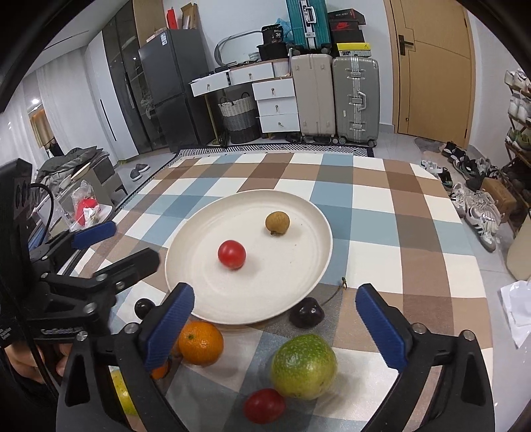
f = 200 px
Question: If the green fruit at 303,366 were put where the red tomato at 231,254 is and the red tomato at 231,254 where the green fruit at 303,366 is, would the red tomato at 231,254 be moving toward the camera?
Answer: Yes

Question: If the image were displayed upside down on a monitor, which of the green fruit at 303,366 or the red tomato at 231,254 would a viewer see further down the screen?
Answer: The red tomato

